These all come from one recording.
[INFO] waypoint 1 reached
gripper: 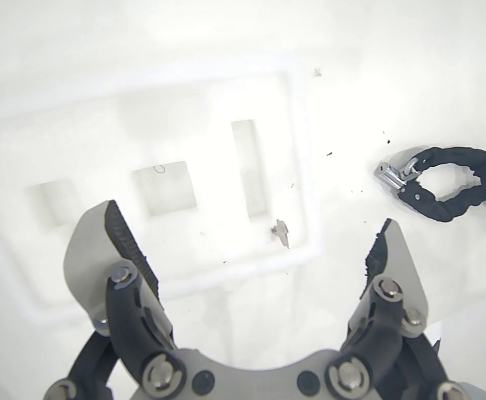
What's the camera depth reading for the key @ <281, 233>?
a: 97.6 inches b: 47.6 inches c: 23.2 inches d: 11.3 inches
d: 11.3 inches
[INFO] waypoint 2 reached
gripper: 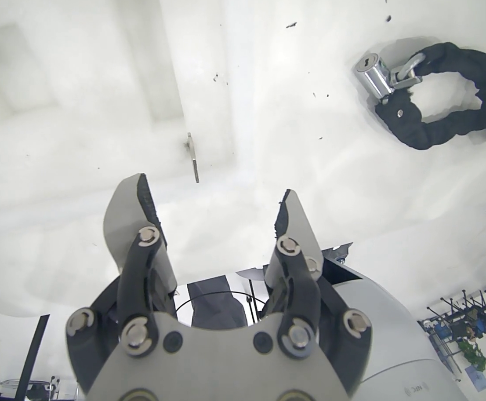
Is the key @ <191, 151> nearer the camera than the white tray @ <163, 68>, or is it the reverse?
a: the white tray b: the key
a: the white tray
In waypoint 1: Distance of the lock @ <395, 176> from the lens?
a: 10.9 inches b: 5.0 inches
a: 10.9 inches
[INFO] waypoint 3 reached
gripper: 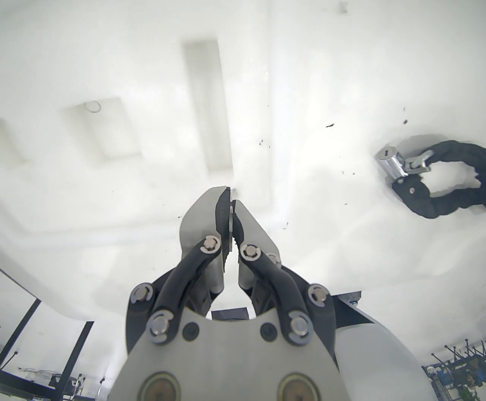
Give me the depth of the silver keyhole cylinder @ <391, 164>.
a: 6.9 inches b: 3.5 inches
a: 6.9 inches
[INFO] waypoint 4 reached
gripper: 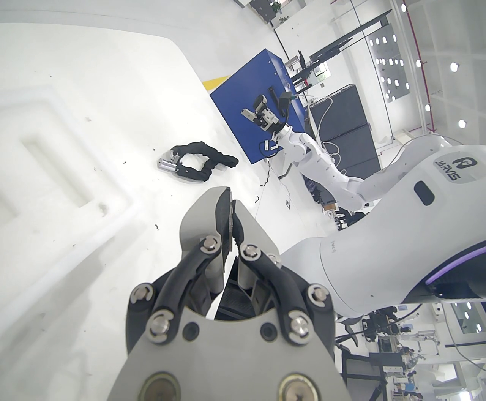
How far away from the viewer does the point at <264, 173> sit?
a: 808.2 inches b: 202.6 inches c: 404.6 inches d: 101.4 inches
d: 101.4 inches
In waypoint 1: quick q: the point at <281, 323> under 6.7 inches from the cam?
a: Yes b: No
b: No
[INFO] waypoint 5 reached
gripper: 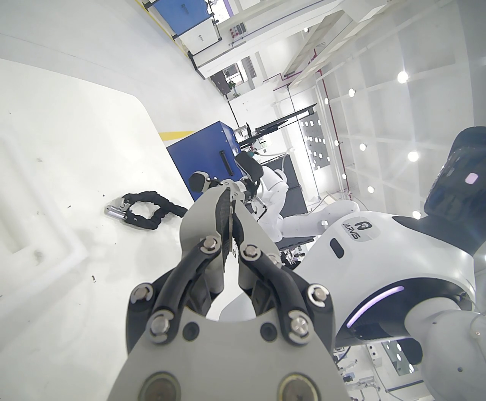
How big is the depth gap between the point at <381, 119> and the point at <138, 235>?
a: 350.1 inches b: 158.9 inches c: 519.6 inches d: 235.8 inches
b: 158.9 inches
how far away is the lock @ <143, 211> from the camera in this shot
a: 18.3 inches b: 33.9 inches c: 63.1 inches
a: 18.3 inches
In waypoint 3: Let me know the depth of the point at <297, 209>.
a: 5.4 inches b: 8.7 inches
b: 8.7 inches
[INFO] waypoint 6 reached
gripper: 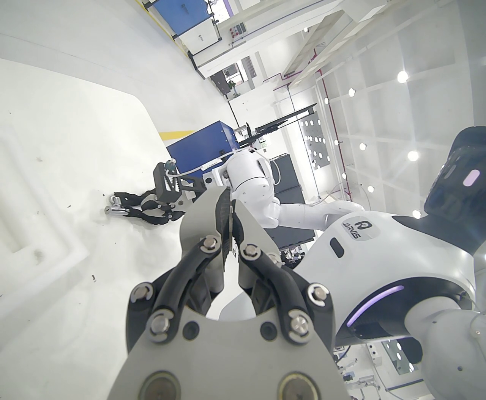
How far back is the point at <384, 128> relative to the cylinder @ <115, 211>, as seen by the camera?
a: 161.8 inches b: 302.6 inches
a: 161.8 inches
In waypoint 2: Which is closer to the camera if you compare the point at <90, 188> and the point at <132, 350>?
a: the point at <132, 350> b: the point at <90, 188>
a: the point at <132, 350>
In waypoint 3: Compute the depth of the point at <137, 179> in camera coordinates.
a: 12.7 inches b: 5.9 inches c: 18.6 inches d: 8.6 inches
b: 5.9 inches
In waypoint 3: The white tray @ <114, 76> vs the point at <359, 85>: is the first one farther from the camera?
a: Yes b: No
b: No
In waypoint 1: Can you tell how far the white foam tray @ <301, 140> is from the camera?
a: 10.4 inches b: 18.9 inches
a: 10.4 inches
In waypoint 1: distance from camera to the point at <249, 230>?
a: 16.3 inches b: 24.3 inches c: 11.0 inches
c: 11.0 inches
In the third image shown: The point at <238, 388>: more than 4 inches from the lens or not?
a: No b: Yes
a: No
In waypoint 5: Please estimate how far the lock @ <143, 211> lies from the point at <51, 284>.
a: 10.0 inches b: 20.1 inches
a: 10.0 inches
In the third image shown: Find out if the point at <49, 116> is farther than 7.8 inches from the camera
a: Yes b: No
b: No
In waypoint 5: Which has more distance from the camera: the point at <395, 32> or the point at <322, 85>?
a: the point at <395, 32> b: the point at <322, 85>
b: the point at <322, 85>
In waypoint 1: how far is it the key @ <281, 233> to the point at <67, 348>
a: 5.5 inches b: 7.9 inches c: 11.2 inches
c: 11.2 inches
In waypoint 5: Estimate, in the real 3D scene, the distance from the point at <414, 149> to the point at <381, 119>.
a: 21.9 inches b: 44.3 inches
b: 44.3 inches
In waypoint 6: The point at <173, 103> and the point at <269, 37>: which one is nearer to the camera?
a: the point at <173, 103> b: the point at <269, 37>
a: the point at <173, 103>
